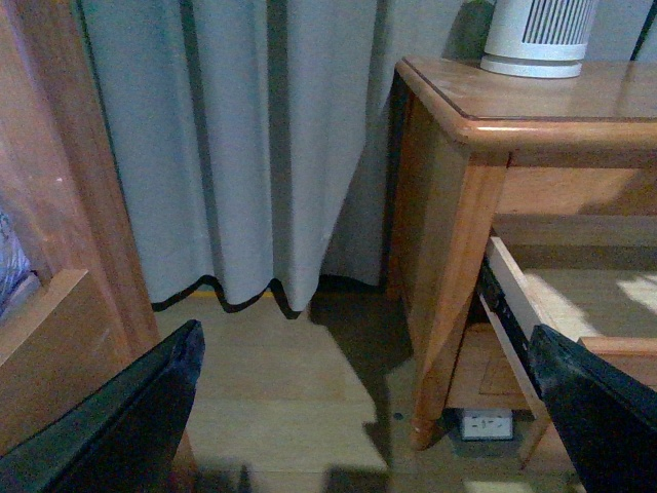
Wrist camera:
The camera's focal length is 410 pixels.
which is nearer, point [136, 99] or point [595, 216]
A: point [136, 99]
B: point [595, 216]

B

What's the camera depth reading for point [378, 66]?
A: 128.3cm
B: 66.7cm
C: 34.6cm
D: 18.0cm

B

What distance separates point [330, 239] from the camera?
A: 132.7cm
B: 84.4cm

B

